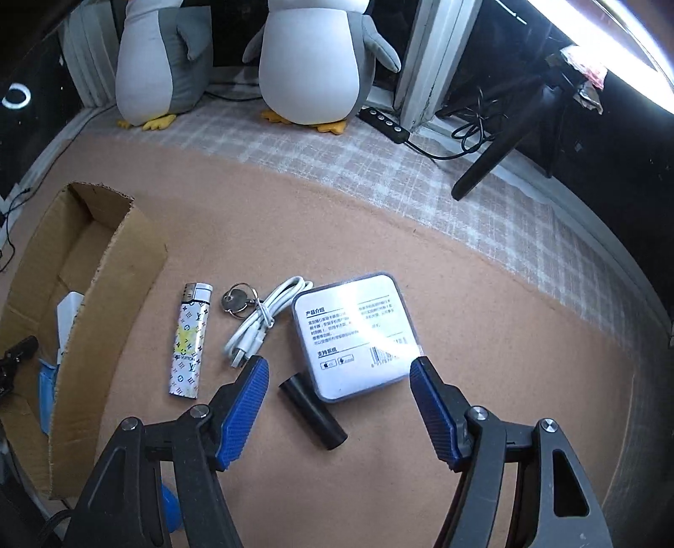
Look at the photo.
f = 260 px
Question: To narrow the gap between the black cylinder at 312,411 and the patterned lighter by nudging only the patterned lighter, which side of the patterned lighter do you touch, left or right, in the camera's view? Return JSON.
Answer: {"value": "left"}

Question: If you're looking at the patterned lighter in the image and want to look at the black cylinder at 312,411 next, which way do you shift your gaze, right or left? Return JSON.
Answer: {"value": "right"}

